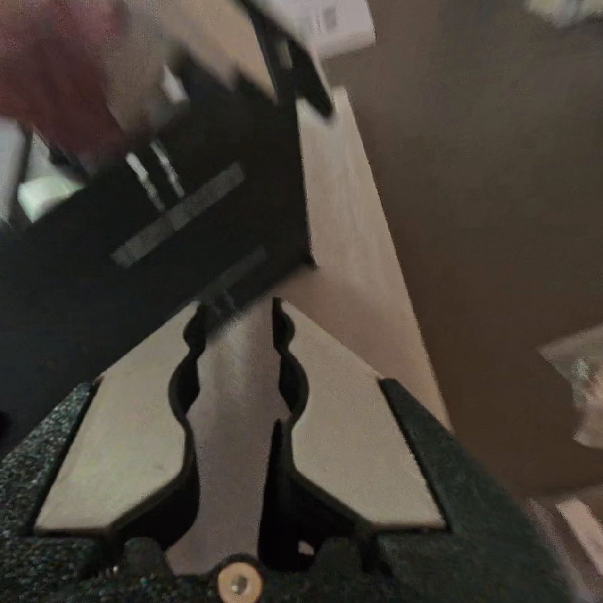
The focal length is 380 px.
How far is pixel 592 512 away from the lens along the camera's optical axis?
186 mm

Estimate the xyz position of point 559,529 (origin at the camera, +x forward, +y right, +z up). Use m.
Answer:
(0.185, 0.116, -0.106)

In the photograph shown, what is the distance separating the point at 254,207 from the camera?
0.185 metres

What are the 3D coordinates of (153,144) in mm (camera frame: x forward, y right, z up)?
(132, -53, 54)

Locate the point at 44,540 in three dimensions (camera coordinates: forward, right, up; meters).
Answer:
(0.051, -0.041, -0.038)

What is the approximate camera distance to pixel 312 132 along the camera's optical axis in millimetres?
303

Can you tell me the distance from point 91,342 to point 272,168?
11.4cm

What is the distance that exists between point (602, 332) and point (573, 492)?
0.083 meters

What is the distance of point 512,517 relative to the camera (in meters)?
0.066

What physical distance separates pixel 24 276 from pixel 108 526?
0.346 feet

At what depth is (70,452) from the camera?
0.066 m

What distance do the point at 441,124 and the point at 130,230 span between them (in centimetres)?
23.9

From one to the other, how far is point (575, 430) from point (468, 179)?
0.159 metres

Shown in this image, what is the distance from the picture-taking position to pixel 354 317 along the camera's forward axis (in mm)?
239

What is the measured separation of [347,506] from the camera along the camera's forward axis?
64 mm

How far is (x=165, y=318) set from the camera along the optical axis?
18.6 centimetres

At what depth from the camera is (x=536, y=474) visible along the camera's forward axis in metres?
0.196
